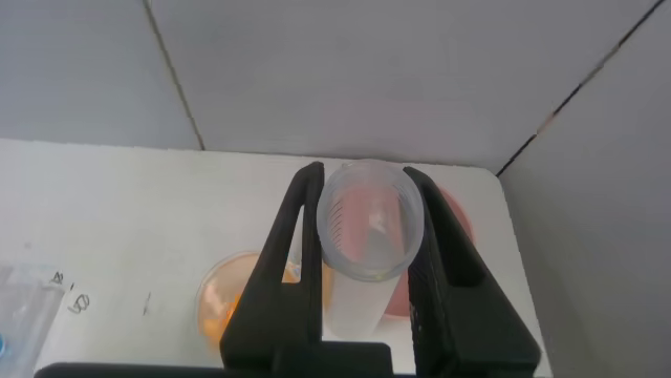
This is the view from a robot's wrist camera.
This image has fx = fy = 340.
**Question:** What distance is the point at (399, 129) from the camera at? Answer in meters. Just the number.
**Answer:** 0.397

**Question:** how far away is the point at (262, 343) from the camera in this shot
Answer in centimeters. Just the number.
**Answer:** 6.4

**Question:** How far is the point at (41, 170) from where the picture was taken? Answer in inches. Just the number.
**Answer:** 15.7

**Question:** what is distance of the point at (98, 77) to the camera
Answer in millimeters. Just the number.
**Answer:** 331

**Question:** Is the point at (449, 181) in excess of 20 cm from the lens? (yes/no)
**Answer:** yes

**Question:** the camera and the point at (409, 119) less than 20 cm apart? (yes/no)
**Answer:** no

